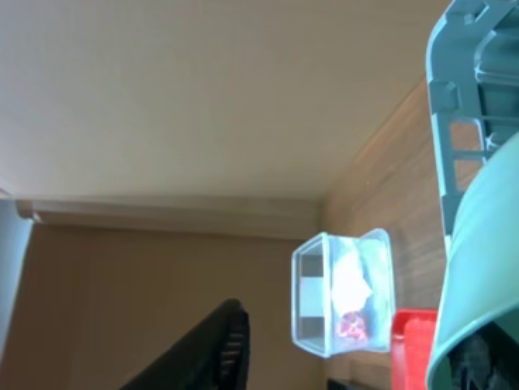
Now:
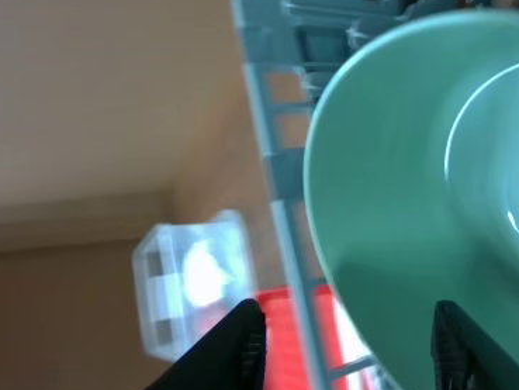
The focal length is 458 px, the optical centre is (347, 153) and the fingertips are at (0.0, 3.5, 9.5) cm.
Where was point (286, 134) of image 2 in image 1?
[459, 177]
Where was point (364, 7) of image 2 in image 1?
out of view
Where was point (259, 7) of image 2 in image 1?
[447, 65]
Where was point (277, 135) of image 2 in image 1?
[453, 178]
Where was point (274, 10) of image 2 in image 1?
[464, 70]
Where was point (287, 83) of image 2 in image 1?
[466, 133]
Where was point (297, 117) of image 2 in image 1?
[471, 163]
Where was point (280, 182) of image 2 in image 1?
[450, 219]
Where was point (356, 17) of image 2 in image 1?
out of view
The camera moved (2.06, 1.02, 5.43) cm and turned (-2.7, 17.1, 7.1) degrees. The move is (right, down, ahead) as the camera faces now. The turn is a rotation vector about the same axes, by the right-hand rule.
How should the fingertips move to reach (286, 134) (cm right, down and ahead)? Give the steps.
In image 1: (459, 177)
Lens distortion: small
Corrected for the turn = (459, 177) rotated by (2.7, -17.1, -7.1) degrees = (321, 150)
Shift in x = 321 - 286 = 35 px
Pixels from centre = 321 - 347 = -26 px
Depth = (focal length * move right - pixels from centre * move ahead) / shift = (458 * 2.06 - (-26) * 5.43) / 35 = (943.48 - (-141.18)) / 35 = 1084.66 / 35 = 31.0 cm
Right of the camera = (x - centre x) * depth / focal length = (286 - 347) * 31.0 / 458 = -4.1 cm
Down from the camera = (y - centre y) * depth / focal length = (134 - 153) * 31.0 / 458 = -1.3 cm
From the fingertips = (right, down, depth) - fingertips = (-4.1, -1.3, 31.0) - (0.0, 3.5, 9.5) = (-4.1, -4.8, 21.5) cm
If I closed now, would that point be between the fingertips? no
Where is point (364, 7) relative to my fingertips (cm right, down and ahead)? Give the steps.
In image 1: out of view, so can't triangulate
Estimated depth ≈ 29.9 cm
Right of the camera = (x - centre x) * depth / focal length = (364 - 347) * 29.9 / 458 = 1.1 cm
Down from the camera = (y - centre y) * depth / focal length = (7 - 153) * 29.9 / 458 = -9.5 cm
From the fingertips = (right, down, depth) - fingertips = (1.1, -9.5, 29.9) - (0.0, 3.5, 9.5) = (1.1, -13.0, 20.4) cm
If I closed now, would that point be between the fingertips? no
